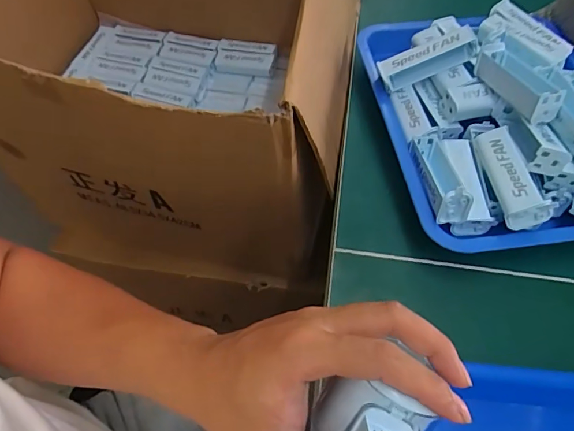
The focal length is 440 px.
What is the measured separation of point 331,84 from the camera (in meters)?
0.476

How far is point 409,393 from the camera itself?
0.204 meters

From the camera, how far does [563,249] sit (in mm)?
399

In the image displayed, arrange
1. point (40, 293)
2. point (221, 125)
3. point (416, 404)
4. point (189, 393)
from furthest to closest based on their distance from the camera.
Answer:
point (221, 125), point (40, 293), point (189, 393), point (416, 404)

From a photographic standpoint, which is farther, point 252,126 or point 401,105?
point 401,105

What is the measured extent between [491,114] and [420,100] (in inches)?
2.98

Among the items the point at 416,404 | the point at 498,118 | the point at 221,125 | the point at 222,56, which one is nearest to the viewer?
the point at 416,404

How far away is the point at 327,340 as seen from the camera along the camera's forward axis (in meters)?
0.217

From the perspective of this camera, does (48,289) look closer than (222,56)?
Yes

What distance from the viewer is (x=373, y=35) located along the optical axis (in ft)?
1.835

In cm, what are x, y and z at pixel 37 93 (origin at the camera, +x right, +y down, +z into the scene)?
(-23.8, -11.6, 42.1)

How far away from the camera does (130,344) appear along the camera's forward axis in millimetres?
278

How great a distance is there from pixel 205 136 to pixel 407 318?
0.249 meters

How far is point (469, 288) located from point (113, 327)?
0.314 meters

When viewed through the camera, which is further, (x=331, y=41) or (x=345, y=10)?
(x=345, y=10)

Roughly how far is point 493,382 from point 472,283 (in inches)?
4.12

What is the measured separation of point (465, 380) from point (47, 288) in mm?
291

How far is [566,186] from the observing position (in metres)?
0.411

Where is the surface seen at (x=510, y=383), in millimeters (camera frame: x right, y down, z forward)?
(168, 127, 333)

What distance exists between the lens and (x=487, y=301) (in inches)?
16.58

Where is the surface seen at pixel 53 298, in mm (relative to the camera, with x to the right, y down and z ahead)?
(-170, 61, 322)

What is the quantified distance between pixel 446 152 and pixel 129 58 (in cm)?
59.4

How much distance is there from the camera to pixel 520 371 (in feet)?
1.092
